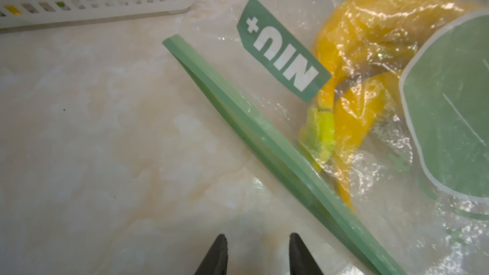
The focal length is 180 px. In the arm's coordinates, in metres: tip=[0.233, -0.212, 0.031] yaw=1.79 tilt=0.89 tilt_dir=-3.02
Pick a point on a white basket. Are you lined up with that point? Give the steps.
White basket: at (55, 0)
Going straight down, the gripper lands at: (254, 241)
Gap right in the picture ~ -0.156 m
Gap up in the picture ~ 0.156 m
Picture right, in the arm's axes = (cos(yaw), sin(yaw)) = (cos(1.79), sin(1.79)) = (-0.217, 0.976)
Picture up, in the arm's axes = (-sin(yaw), cos(yaw)) = (-0.976, -0.217)
Move = gap right * picture right + gap up * picture up = -0.156 * (-0.217, 0.976) + 0.156 * (-0.976, -0.217) = (-0.118, -0.186) m
New position = tip + move = (0.233, -0.212) + (-0.118, -0.186) = (0.115, -0.398) m
Length of the move = sqrt((-0.118)**2 + (-0.186)**2) = 0.220 m
Lined up (within 0.02 m)? 0.220 >= 0.02, so no
